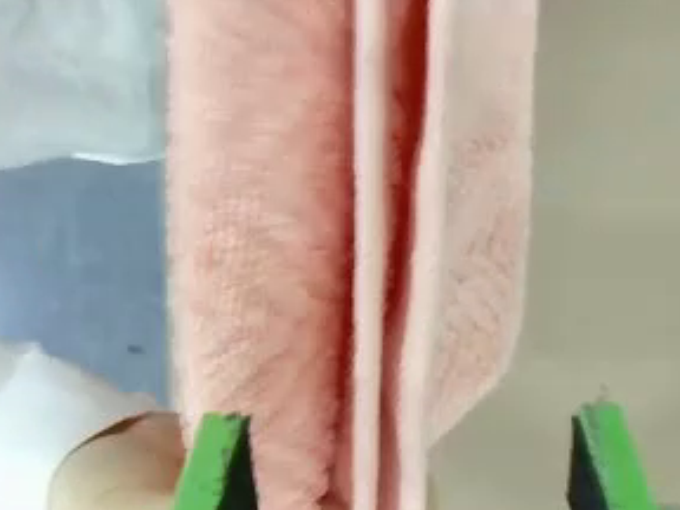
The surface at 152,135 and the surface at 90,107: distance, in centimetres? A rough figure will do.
7 cm

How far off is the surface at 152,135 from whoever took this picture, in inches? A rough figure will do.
26 in

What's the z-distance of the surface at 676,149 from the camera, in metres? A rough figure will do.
0.51 m

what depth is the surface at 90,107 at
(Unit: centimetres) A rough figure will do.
60 cm

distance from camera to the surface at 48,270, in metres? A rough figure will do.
1.87 m

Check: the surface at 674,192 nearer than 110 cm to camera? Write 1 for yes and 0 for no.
1

